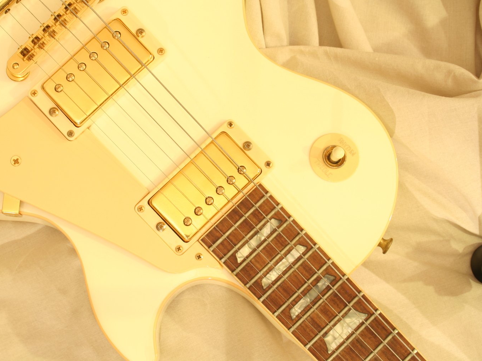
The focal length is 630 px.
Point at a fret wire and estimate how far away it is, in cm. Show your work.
Position in the image: (303, 288)
Endpoints: (273, 314), (328, 265)
Size in the image = √((328 - 273)² + (314 - 265)²) = 74 px
Physical size ≈ 4.9 cm
Depth = focal length · physical size / size in the image = 630 · 4.9 / 74 = 41.7 cm
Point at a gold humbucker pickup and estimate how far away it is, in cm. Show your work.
Position in the image: (97, 72)
Endpoints: (58, 106), (136, 37)
Size in the image = √((136 - 58)² + (106 - 37)²) = 104 px
Physical size ≈ 7.2 cm
Depth = focal length · physical size / size in the image = 630 · 7.2 / 104 = 43.6 cm
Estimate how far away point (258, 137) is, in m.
0.444
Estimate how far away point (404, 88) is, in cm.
51.8
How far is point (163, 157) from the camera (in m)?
0.443
